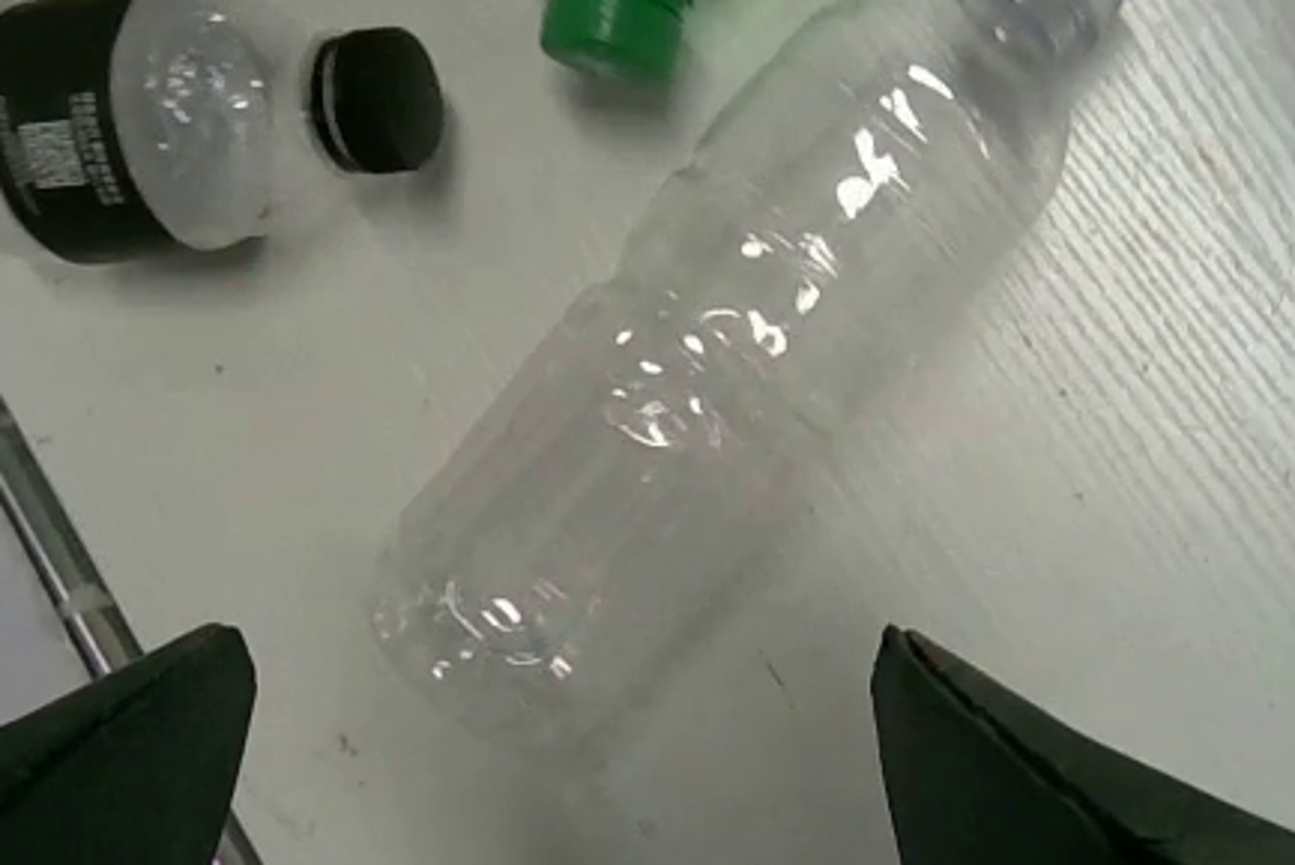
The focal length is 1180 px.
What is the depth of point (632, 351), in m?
0.288
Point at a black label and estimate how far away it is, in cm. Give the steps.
Pixel: (55, 148)
Edges: (52, 0), (89, 261)
Size in pixels = √((89 − 52)² + (261 − 0)²) = 264 px
True size ≈ 6.0 cm
Depth = focal length × true size / size in pixels = 1180 × 6.0 / 264 = 26.8 cm
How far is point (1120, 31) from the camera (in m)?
0.250
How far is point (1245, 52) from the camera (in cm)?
24.3
